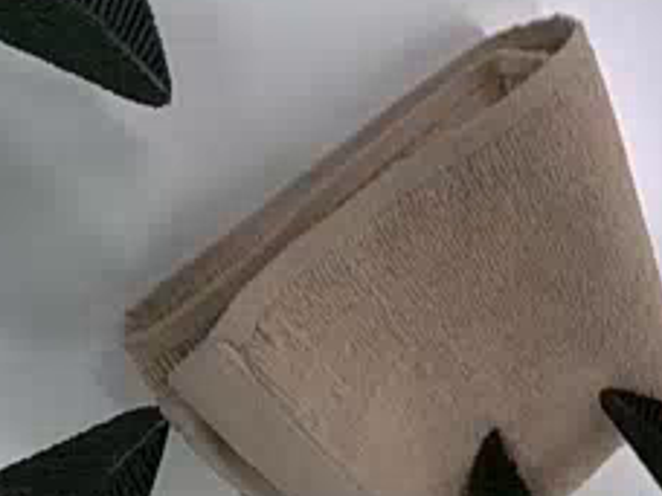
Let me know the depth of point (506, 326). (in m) About 0.24 meters.
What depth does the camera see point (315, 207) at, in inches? Around 8 inches.
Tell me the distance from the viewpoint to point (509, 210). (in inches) 9 inches or so.
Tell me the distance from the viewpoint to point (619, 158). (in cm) 23 centimeters from the camera.
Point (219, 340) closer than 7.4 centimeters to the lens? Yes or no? No
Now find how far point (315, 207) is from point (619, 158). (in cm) 12 centimeters
